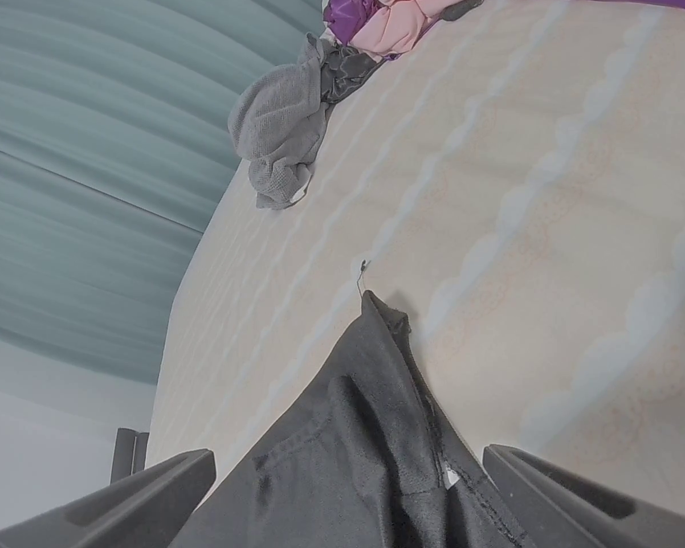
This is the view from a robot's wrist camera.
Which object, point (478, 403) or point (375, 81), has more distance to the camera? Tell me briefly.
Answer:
Of the two, point (478, 403) and point (375, 81), the farther is point (375, 81).
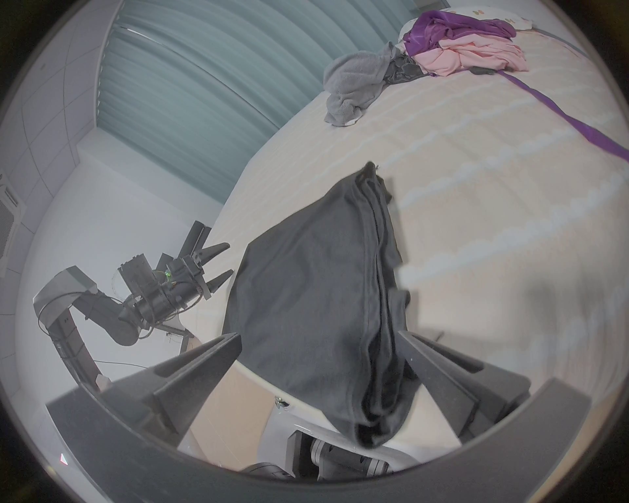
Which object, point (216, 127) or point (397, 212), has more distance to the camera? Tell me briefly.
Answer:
Of the two, point (216, 127) and point (397, 212), the farther is point (216, 127).
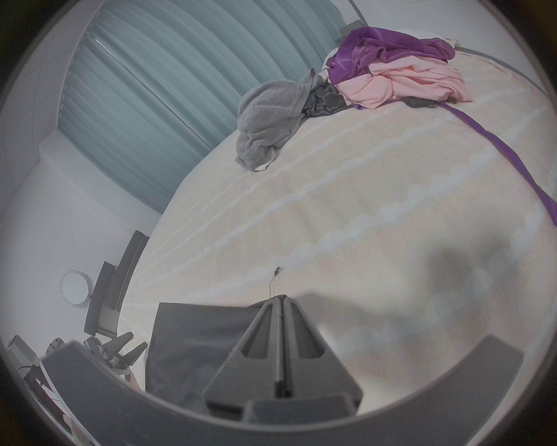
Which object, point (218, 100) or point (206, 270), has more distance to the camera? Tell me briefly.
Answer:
Of the two, point (218, 100) and point (206, 270), the farther is point (218, 100).
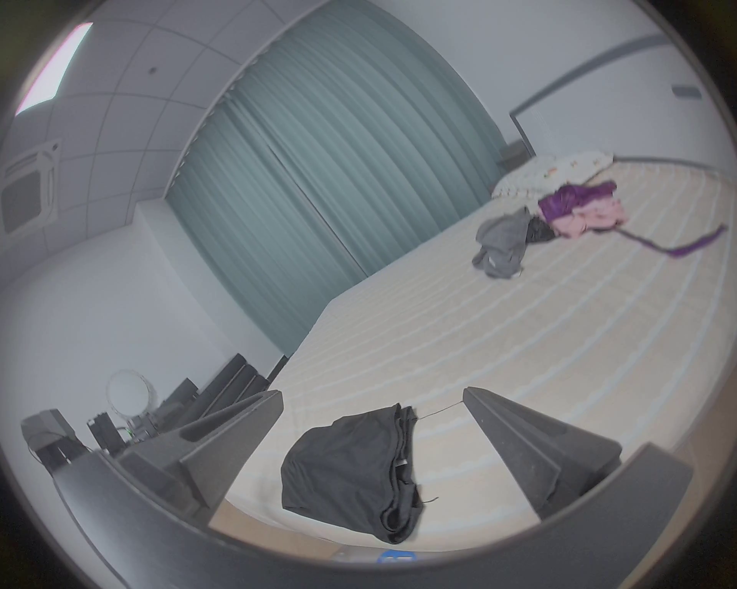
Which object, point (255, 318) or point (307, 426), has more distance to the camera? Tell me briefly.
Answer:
Of the two, point (255, 318) and point (307, 426), the farther is point (255, 318).
